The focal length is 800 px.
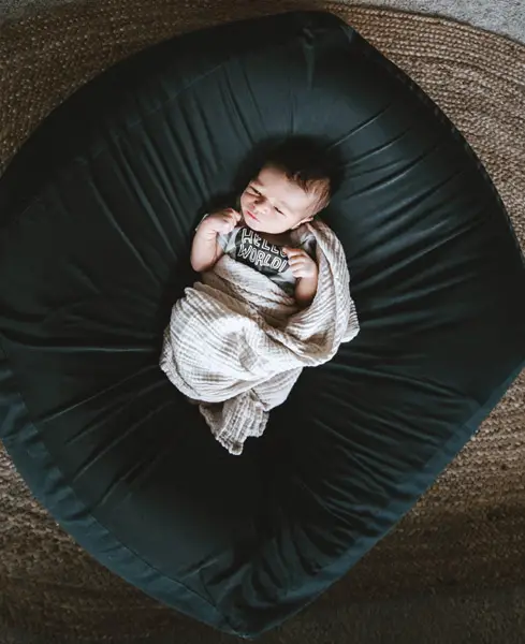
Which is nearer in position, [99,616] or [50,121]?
[50,121]

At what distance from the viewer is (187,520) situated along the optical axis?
1170 millimetres

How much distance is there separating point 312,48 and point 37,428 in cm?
66

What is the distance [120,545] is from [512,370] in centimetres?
66

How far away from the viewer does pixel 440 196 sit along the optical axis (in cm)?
126

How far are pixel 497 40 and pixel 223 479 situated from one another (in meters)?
1.02

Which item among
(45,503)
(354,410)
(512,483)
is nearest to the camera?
(45,503)

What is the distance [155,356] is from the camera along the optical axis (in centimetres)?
126

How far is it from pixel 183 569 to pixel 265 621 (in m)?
0.16

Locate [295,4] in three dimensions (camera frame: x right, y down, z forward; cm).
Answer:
(6, -58, 146)

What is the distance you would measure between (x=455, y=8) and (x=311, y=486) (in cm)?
98

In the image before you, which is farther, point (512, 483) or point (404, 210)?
point (512, 483)

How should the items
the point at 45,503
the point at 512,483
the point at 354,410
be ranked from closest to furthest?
the point at 45,503, the point at 354,410, the point at 512,483

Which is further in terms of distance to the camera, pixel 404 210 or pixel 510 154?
pixel 510 154

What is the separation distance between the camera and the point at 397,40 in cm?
152

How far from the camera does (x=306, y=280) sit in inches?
49.0

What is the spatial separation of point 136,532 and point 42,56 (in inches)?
32.0

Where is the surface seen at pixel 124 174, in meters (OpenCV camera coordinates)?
(-0.20, -0.21, 1.16)

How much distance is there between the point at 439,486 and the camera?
153cm

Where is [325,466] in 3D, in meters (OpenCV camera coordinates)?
(0.10, 0.23, 1.28)

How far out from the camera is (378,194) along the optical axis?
1.28 meters

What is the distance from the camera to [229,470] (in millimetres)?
1254

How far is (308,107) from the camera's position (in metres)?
1.20
